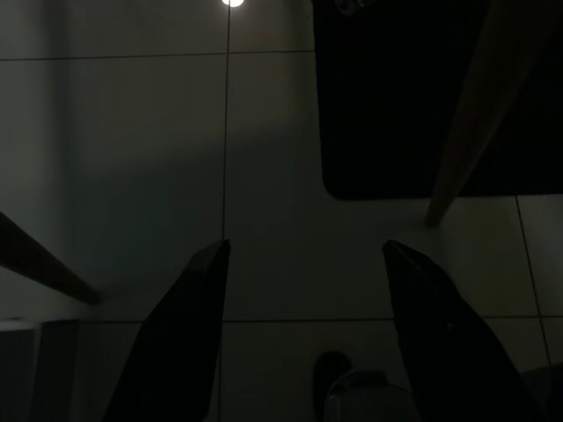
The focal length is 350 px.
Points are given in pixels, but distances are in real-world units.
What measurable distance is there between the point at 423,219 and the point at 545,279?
0.870 feet

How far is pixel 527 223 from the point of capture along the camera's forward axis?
735 mm

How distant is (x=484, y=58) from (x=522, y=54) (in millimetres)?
33

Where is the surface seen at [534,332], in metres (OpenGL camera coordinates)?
(0.489, -0.233, -0.678)

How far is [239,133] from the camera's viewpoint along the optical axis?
80.7cm

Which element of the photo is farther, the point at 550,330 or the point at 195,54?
the point at 195,54

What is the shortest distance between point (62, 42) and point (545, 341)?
1275mm

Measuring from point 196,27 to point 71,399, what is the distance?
0.87 meters

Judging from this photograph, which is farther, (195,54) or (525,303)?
(195,54)

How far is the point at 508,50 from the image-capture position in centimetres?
28.3

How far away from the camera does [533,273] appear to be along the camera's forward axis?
70.8cm

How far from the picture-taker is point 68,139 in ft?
2.70

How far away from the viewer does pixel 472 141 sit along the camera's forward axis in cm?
41.2

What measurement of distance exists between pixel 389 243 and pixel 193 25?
36.89 inches

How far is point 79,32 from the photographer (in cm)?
88.1

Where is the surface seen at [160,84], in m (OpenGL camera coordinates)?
(-0.292, 0.307, -0.843)

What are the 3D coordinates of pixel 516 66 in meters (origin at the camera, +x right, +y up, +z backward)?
(0.198, 0.124, -0.295)

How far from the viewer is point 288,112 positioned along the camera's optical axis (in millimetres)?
818

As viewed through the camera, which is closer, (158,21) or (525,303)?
(525,303)

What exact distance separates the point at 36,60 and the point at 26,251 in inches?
26.09

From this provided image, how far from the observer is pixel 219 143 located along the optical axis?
80.1cm
